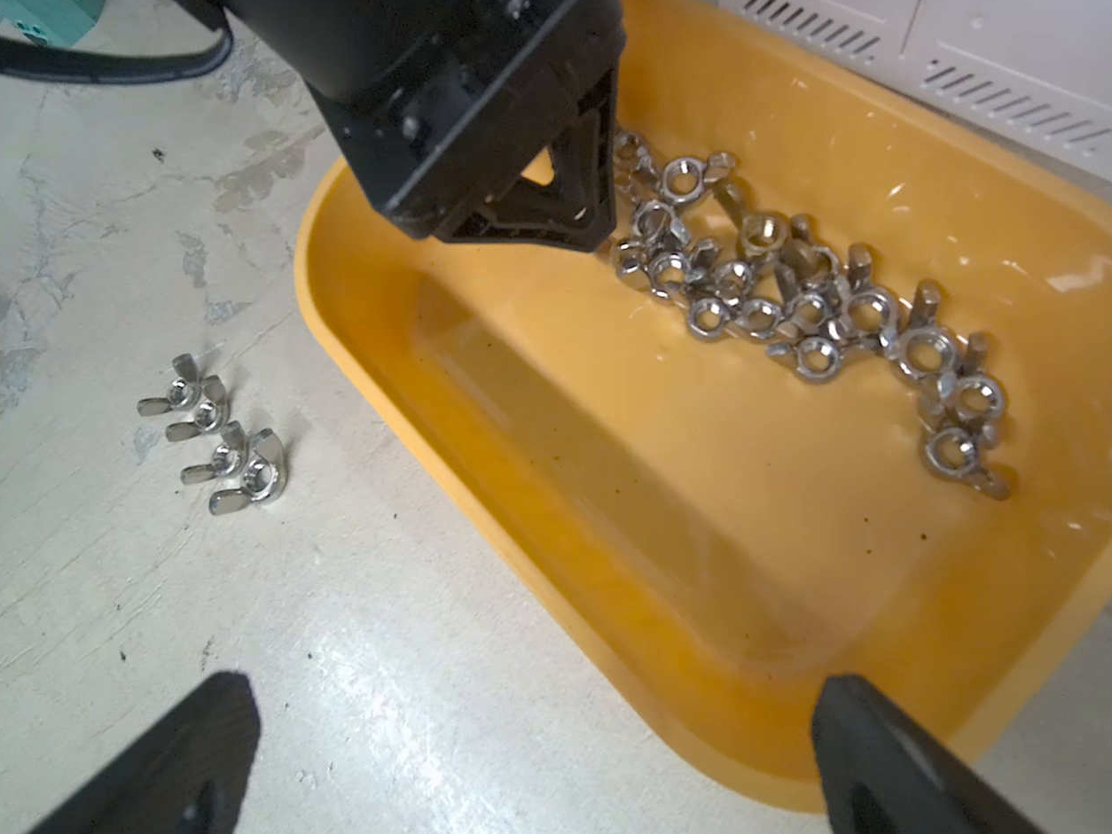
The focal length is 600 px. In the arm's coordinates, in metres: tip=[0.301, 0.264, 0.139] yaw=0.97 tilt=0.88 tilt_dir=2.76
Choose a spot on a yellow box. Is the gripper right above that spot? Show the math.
Yellow box: at (717, 513)
Where the gripper would land: (596, 685)
Gap right in the picture ~ 0.035 m
Gap up in the picture ~ 0.050 m
Picture right, in the arm's axes = (cos(yaw), sin(yaw)) = (cos(0.97), sin(0.97)) = (0.565, 0.825)
Picture up, in the arm's axes = (-sin(yaw), cos(yaw)) = (-0.825, 0.565)
Move = gap right * picture right + gap up * picture up = 0.035 * (0.565, 0.825) + 0.050 * (-0.825, 0.565) = (-0.021, 0.057) m
New position = tip + move = (0.301, 0.264) + (-0.021, 0.057) = (0.280, 0.321) m
Length of the move = sqrt((-0.021)**2 + 0.057**2) = 0.061 m
Lined up (within 0.02 m)? 0.061 >= 0.02, so no
